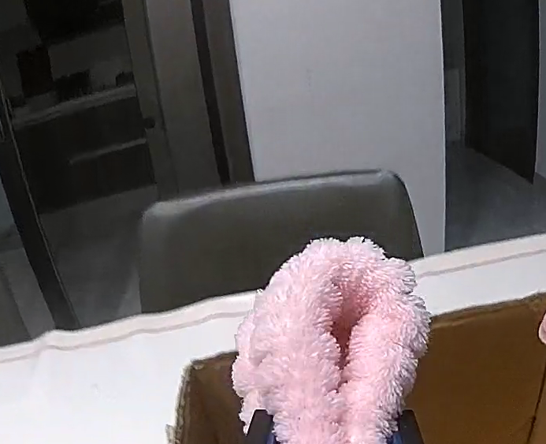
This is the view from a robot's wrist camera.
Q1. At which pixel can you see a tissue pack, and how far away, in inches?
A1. no tissue pack in this image

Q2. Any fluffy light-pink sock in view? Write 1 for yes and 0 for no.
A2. 1

